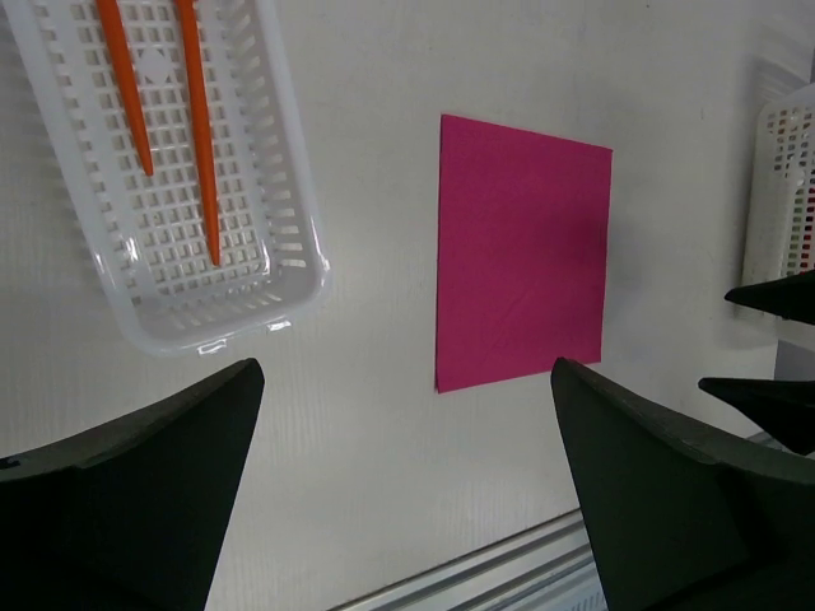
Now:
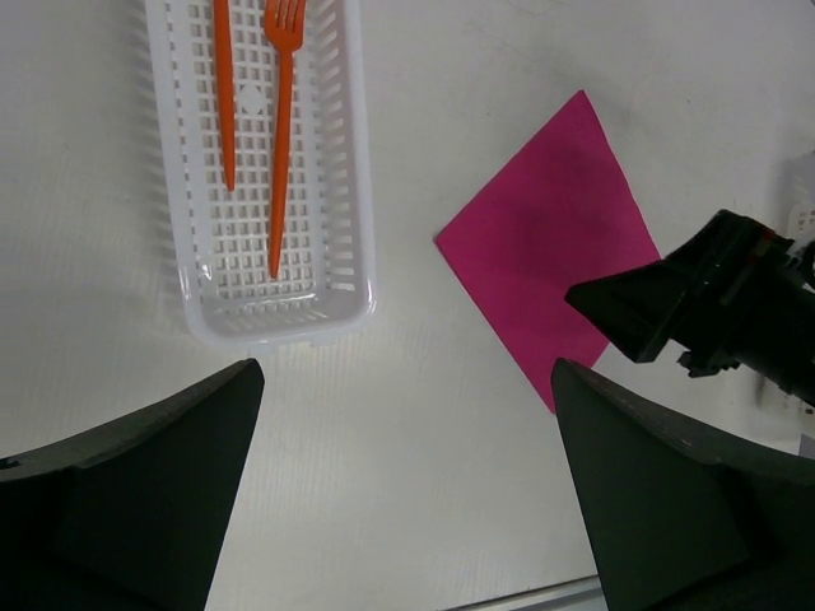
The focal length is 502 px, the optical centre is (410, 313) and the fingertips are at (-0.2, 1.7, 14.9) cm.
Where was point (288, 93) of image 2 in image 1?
[196, 52]
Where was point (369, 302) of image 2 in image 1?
[324, 276]
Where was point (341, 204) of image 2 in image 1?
[278, 173]
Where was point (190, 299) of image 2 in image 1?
[120, 303]
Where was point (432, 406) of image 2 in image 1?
[409, 370]
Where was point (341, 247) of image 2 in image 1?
[285, 221]
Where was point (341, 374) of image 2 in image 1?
[309, 354]
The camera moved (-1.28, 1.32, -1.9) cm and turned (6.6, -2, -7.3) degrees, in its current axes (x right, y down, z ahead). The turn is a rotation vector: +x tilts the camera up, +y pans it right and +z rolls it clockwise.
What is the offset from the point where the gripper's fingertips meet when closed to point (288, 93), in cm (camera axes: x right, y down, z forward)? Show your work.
Match in image 1: (196, 52)
Lens distortion: small
Corrected for the turn = (196, 52) rotated by (-6.6, 2, 7.3) degrees = (256, 102)
Shift in x = 256 - 288 = -32 px
Pixels from centre = 256 - 410 = -154 px
Depth = (focal length × move right - pixels from centre × move ahead) / shift = (502 × (-1.28) - (-154) × (-1.9)) / (-32) = (-642.56 - 292.6) / (-32) = -935.16 / (-32) = 29.2 cm
Right of the camera = (x - centre x) × depth / focal length = (288 - 410) × 29.2 / 502 = -7.1 cm
Down from the camera = (y - centre y) × depth / focal length = (93 - 313) × 29.2 / 502 = -12.8 cm
Offset = (right, down, depth) - fingertips = (-7.1, -12.8, 29.2) - (-0.2, 1.7, 14.9) = (-6.9, -14.5, 14.3) cm
If I closed now, would that point be between the fingertips? no
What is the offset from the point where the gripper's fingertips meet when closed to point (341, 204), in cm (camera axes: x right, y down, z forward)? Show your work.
Match in image 1: (278, 173)
Lens distortion: small
Corrected for the turn = (278, 173) rotated by (-6.6, 2, 7.3) degrees = (314, 220)
Shift in x = 314 - 341 = -27 px
Pixels from centre = 314 - 410 = -96 px
Depth = (focal length × move right - pixels from centre × move ahead) / shift = (502 × (-1.28) - (-96) × (-1.9)) / (-27) = (-642.56 - 182.4) / (-27) = -824.96 / (-27) = 30.6 cm
Right of the camera = (x - centre x) × depth / focal length = (341 - 410) × 30.6 / 502 = -4.2 cm
Down from the camera = (y - centre y) × depth / focal length = (204 - 313) × 30.6 / 502 = -6.6 cm
Offset = (right, down, depth) - fingertips = (-4.2, -6.6, 30.6) - (-0.2, 1.7, 14.9) = (-4.0, -8.3, 15.7) cm
If I closed now, would that point be between the fingertips? no
